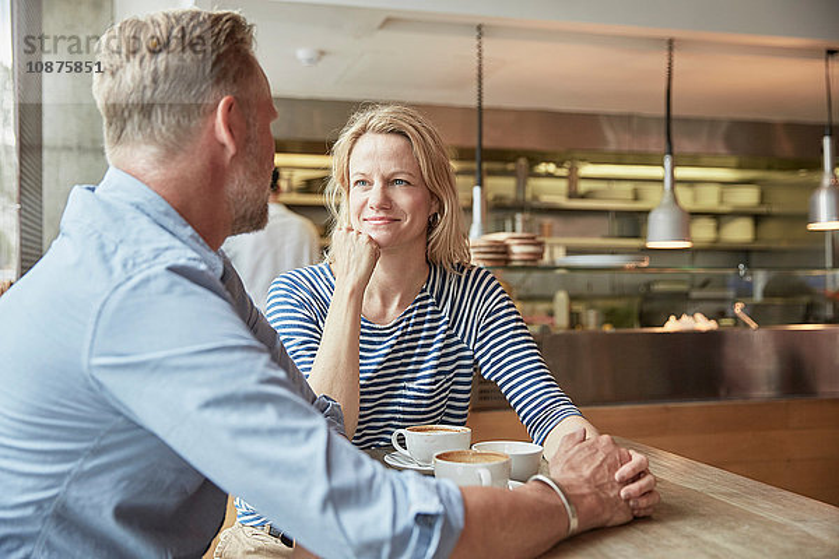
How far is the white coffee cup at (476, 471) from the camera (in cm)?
103.0
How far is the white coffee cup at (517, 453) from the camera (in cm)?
116.6
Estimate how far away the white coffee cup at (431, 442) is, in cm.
123.0
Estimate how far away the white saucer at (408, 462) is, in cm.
127.1
